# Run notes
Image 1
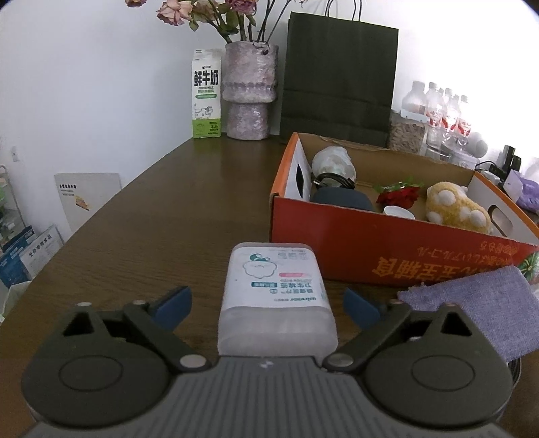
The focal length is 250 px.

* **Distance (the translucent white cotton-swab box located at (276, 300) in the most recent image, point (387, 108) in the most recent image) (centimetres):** 54.9
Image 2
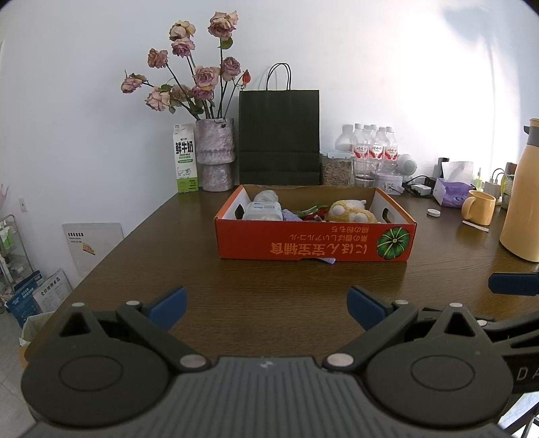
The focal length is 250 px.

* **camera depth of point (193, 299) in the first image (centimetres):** 18.9
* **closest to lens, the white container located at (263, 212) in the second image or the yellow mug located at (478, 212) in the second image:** white container
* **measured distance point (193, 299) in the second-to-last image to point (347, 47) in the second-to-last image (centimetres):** 57.5
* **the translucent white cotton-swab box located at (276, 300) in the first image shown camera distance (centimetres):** 13.7
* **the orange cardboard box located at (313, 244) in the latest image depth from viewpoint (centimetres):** 39.1
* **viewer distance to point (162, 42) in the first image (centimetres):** 54.9
